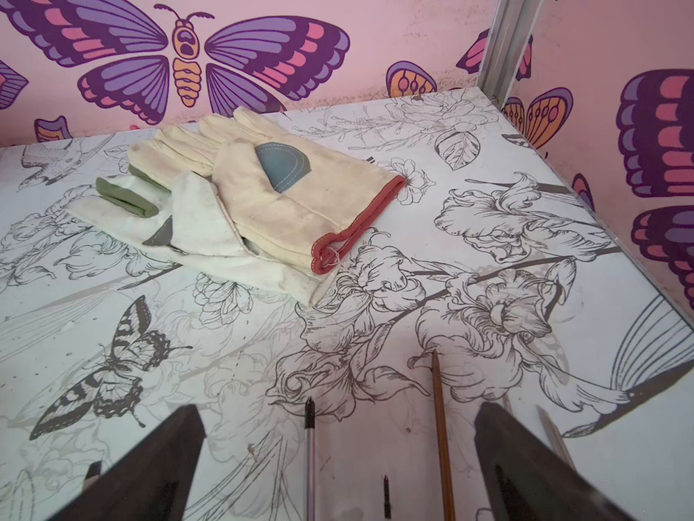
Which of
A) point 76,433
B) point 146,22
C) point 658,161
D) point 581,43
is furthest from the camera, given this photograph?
point 146,22

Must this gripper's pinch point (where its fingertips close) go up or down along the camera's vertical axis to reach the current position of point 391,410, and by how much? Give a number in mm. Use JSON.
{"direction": "down", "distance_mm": 29}

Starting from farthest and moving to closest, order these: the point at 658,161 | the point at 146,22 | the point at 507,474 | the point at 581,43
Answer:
1. the point at 146,22
2. the point at 581,43
3. the point at 658,161
4. the point at 507,474

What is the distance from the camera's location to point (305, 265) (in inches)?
8.02

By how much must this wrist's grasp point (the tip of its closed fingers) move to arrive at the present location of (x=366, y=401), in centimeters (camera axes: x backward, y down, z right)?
(-7.3, 2.6, 1.3)

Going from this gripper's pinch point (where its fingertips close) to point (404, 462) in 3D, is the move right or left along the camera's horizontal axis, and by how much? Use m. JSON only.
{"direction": "right", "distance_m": 0.032}

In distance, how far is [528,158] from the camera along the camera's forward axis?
29.3 centimetres

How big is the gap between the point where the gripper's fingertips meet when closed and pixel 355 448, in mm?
74

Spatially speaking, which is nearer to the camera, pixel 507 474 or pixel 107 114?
pixel 507 474

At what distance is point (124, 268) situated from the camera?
232mm

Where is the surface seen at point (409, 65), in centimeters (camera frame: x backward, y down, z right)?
(-39.7, -24.7, 8.4)

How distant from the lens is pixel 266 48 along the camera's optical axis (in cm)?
36.2

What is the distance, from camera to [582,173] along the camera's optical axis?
313mm

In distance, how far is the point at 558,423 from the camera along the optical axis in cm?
16.0

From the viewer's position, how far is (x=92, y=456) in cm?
15.7

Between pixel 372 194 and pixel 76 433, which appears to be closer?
pixel 76 433

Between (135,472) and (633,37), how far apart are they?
0.41m

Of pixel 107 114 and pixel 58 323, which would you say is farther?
pixel 107 114

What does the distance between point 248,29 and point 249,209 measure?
0.25 metres

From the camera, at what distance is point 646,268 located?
10.47 inches

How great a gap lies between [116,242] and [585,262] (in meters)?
0.38

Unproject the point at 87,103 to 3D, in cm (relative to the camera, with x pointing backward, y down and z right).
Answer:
(-36.6, -19.2, -34.0)

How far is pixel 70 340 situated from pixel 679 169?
1.524 ft

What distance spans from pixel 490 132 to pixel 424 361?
257mm

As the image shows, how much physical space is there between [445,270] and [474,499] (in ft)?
0.41

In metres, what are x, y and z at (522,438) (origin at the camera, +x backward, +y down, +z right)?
(-0.078, 0.043, 0.045)

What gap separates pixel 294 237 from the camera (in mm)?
218
